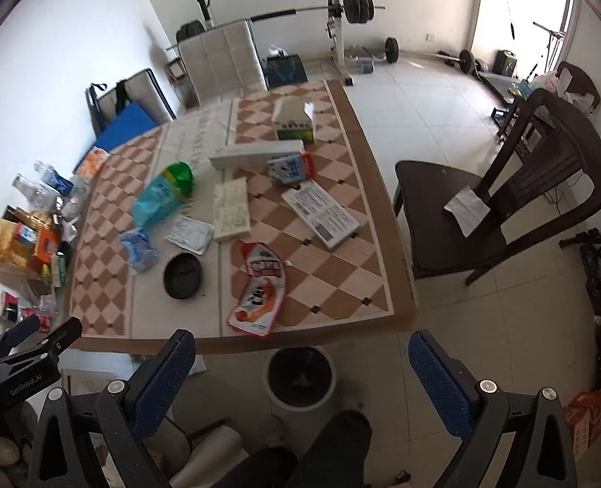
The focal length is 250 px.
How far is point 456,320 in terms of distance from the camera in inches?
40.19

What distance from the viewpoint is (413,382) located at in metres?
0.95

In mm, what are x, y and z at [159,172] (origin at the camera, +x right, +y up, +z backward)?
(-427, 222, -670)

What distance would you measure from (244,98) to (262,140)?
250 millimetres

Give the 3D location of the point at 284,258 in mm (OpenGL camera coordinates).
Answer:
(-32, -28, -496)

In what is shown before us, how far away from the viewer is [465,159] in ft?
4.52

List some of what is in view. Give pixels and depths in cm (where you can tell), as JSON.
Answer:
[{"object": "dark chair", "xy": [501, 209], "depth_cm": 72.3}, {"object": "barbell rack", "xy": [336, 21]}, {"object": "black round lid", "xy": [182, 276], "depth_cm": 49.6}, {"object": "white trash bin", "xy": [299, 376], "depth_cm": 90.7}, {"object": "red snack pouch", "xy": [259, 288], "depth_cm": 45.7}]

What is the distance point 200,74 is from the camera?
1115 millimetres

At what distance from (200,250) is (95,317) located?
37.9 centimetres

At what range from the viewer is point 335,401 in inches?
36.77

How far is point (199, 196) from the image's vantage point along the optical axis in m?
0.60

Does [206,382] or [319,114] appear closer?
[319,114]

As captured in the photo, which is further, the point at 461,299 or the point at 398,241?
the point at 461,299

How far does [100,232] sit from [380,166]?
1435 mm

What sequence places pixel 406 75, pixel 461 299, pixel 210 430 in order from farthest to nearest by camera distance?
pixel 406 75, pixel 461 299, pixel 210 430

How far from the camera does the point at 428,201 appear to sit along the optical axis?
2.680ft

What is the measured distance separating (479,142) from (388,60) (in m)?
1.27

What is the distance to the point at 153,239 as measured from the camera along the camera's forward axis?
56.5 cm
